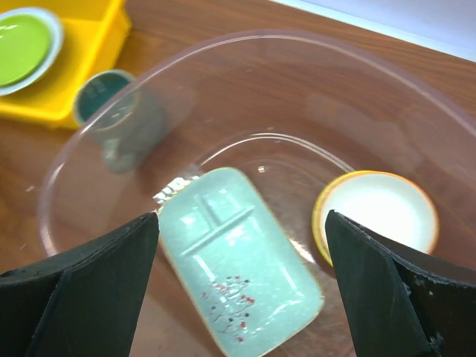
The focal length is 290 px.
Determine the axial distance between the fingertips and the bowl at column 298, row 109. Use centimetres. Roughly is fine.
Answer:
23 centimetres
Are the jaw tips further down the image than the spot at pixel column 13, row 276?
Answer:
no
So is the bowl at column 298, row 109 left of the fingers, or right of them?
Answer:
right
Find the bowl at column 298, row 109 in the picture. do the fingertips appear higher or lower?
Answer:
lower
